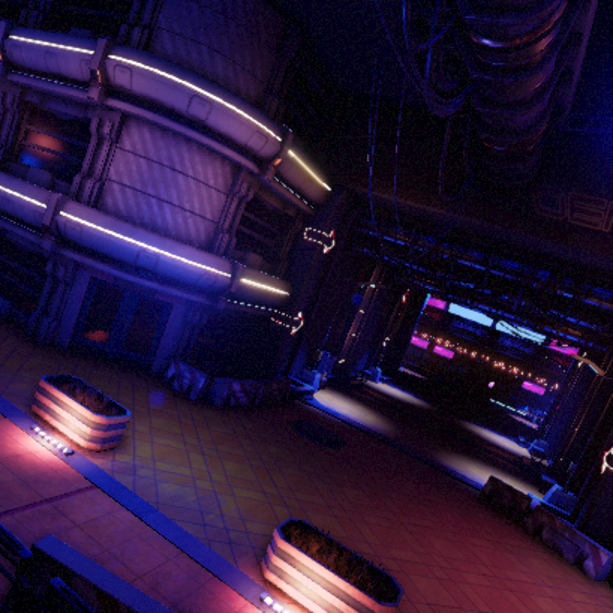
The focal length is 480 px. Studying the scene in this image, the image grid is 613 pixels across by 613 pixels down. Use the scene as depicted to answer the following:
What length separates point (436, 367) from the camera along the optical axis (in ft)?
220

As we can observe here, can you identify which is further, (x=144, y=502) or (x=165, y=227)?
(x=165, y=227)

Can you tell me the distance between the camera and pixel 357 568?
7.39 metres

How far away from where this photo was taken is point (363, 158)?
66.4 ft

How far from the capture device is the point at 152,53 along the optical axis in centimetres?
1474

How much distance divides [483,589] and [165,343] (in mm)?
11728

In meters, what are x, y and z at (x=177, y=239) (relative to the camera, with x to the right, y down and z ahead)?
(-4.24, -2.14, 15.48)

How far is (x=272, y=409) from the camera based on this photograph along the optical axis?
707 inches

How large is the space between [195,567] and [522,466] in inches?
866

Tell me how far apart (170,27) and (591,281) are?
18.2 metres

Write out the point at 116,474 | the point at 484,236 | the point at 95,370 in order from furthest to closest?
the point at 484,236, the point at 95,370, the point at 116,474

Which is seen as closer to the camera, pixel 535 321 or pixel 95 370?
pixel 95 370

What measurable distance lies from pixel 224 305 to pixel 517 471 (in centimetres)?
1772

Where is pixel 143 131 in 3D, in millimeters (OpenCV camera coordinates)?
(-5061, -5313, 14784)

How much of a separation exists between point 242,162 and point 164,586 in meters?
12.4

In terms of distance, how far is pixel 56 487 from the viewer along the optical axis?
7.91 meters

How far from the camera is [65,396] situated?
980 cm

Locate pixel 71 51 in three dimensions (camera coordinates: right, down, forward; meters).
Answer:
(-7.16, -7.63, 14.58)

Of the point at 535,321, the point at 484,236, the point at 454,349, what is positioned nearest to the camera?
the point at 484,236

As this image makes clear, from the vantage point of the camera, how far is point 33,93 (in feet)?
54.2

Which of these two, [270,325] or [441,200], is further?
[270,325]

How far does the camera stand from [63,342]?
50.0ft

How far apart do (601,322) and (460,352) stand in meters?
48.0
